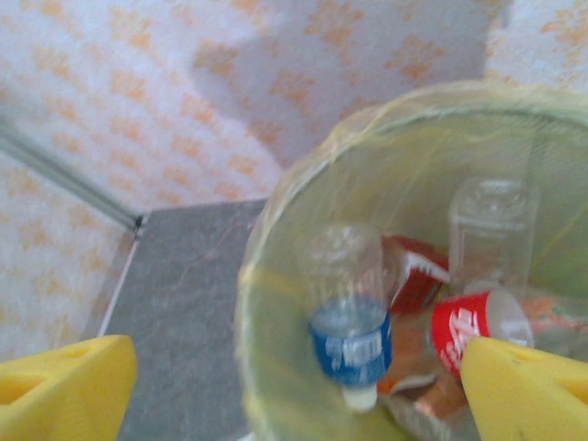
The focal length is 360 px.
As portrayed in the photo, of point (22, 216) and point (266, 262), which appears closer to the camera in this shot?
point (266, 262)

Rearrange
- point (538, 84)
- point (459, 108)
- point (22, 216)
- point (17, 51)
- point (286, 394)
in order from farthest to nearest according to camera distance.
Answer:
point (22, 216) → point (17, 51) → point (538, 84) → point (459, 108) → point (286, 394)

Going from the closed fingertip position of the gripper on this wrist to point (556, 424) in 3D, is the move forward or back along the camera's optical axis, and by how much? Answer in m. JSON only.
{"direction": "back", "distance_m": 0.032}

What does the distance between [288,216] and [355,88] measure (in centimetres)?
22.6

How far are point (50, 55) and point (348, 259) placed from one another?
0.454 m

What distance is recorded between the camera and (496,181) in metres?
0.280

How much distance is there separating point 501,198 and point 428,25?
0.187 meters

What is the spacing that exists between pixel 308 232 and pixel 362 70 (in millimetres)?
217

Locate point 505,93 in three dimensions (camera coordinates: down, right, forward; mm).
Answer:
(-79, 133, 227)

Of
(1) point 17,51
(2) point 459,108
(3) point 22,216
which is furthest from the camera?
(3) point 22,216

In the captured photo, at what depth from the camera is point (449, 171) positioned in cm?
28.9

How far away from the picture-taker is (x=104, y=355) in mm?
79

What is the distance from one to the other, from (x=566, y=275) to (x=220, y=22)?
404mm

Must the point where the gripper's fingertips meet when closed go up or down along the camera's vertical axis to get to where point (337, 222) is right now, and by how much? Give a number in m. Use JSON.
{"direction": "up", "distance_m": 0.031}

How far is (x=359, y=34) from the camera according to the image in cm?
35.9

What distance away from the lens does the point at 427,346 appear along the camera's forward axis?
1.035 ft

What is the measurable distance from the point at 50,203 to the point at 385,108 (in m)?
0.665

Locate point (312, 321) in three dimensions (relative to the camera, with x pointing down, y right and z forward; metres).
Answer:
(0.083, 0.012, 0.288)

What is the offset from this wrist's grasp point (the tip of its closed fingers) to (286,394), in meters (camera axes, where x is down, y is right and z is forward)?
(0.075, -0.008, 0.128)

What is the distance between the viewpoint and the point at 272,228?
0.259 m

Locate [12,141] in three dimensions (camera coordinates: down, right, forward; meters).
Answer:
(-0.127, -0.475, 0.592)

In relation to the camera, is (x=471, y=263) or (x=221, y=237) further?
(x=221, y=237)

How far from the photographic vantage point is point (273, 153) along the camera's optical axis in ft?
1.803

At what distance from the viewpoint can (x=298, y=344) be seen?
0.919 feet

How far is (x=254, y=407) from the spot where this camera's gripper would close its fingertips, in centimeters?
13.1

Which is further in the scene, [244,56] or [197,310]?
[197,310]

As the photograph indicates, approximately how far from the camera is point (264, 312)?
246 millimetres
